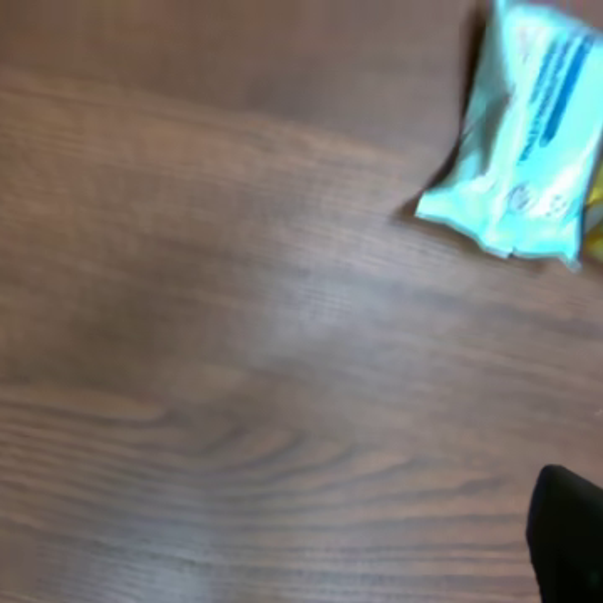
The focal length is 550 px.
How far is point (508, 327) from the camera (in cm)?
28.8
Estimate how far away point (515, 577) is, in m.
0.289
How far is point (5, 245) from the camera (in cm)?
29.6
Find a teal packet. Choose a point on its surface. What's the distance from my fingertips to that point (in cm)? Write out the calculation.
Where the fingertips would meet: pixel (240, 496), depth ~ 9.5 cm
Teal packet: pixel (530, 126), depth ~ 25.5 cm
Forward = object depth - fingertip depth = 25.5 - 9.5 = 16.0 cm
Right of the fingertips ~ 13.5 cm
Down from the fingertips ~ -11.7 cm
Total distance = sqrt(forward**2 + right**2 + down**2) = sqrt(16.0**2 + 13.5**2 + (-11.7)**2) = 24.0 cm
